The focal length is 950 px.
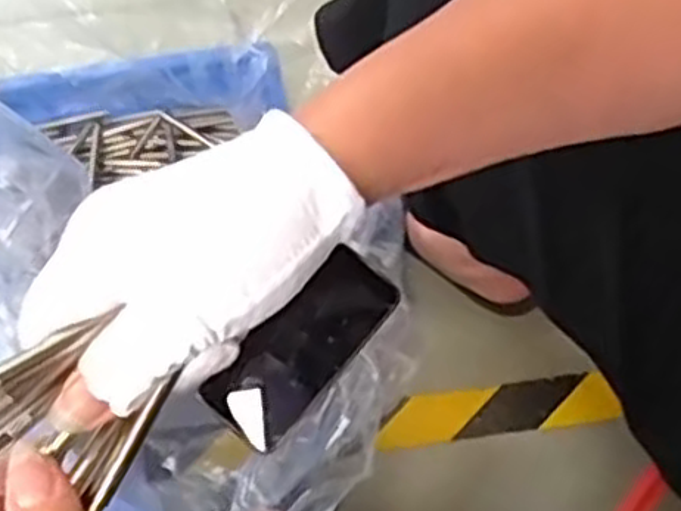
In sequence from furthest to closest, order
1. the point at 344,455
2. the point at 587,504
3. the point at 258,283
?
the point at 587,504
the point at 344,455
the point at 258,283

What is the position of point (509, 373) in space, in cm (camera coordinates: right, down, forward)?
(14.8, 10.3, 83.3)

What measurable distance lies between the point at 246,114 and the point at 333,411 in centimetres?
25.1

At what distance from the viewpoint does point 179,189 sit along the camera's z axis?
31.5cm

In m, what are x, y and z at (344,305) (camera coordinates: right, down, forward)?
(0.003, 0.038, 0.720)

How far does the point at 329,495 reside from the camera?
0.70 m

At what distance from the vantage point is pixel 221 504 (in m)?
0.74

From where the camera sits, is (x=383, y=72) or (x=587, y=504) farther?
(x=587, y=504)

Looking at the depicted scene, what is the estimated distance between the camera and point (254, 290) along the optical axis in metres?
0.30

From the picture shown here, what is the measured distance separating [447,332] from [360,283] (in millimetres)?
142

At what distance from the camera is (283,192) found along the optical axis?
0.983ft

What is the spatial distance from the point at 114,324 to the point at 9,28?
1.695 ft

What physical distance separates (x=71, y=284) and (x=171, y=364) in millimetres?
44

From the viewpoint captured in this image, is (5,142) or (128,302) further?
(5,142)

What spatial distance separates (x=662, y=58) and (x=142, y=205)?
19.6 cm

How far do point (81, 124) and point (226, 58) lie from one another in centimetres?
16.7

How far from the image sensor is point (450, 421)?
82.7 cm

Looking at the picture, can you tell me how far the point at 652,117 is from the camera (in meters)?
0.37

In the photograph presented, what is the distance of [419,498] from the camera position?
81.9 cm

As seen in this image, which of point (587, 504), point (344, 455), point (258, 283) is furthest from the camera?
point (587, 504)

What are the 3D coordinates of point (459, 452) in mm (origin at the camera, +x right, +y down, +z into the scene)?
(102, 170, 821)

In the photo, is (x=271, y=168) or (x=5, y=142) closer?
(x=271, y=168)

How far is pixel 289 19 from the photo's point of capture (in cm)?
74.2
